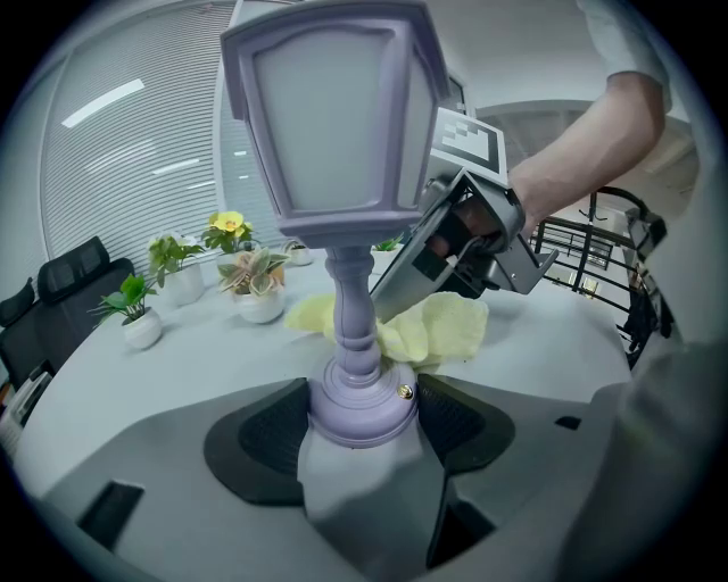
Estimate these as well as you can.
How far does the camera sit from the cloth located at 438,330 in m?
0.104
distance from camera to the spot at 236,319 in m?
0.198
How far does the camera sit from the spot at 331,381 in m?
0.096
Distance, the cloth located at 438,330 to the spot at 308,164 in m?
0.108
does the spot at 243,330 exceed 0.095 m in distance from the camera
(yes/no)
Yes
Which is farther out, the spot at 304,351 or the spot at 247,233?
spot at 247,233
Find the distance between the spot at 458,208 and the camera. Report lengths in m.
0.101
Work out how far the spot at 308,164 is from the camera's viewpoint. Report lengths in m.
0.037
